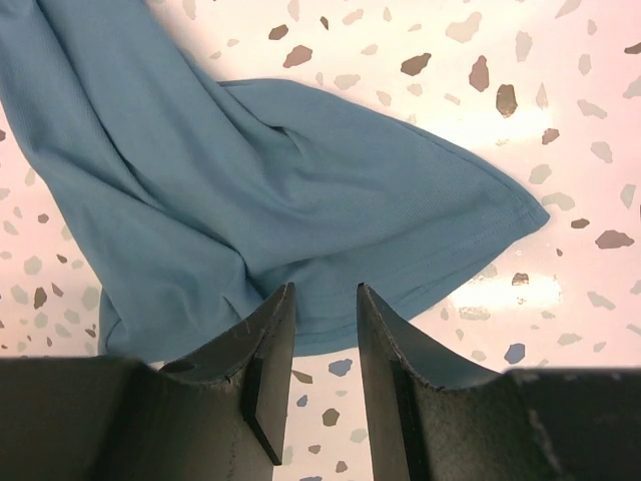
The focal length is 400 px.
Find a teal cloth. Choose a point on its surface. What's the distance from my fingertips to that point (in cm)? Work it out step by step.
Where the fingertips would meet: pixel (324, 294), depth ~ 14.9 cm
Teal cloth: pixel (203, 192), depth ~ 24.9 cm
Forward = object depth - fingertip depth = 24.9 - 14.9 = 10.0 cm
Right of the fingertips ~ -7.8 cm
Down from the fingertips ~ -5.2 cm
Distance = sqrt(forward**2 + right**2 + down**2) = sqrt(10.0**2 + (-7.8)**2 + (-5.2)**2) = 13.7 cm
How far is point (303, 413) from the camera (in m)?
0.301
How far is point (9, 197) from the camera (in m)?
0.319
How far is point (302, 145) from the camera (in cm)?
25.7
